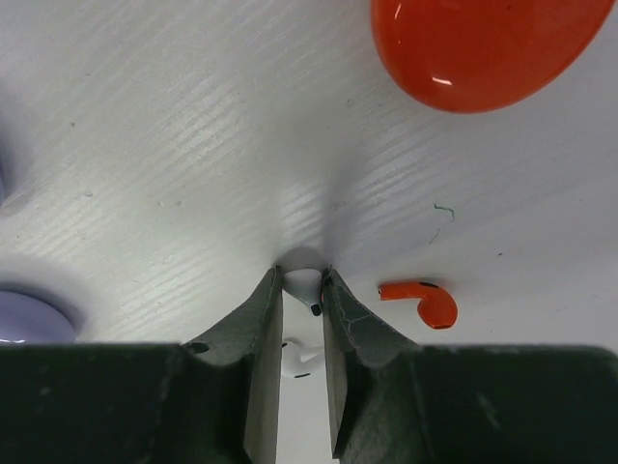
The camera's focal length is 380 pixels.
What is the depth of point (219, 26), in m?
0.091
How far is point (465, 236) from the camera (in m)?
0.137
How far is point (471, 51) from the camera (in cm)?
8.1
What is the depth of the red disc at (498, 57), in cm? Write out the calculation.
True size ≈ 4.3 cm
Opposite edges: (379, 57), (578, 57)
Size in the image = 578 - 379 = 199 px
Distance = focal length * true size / size in the image = 380 * 4.3 / 199 = 8.2 cm
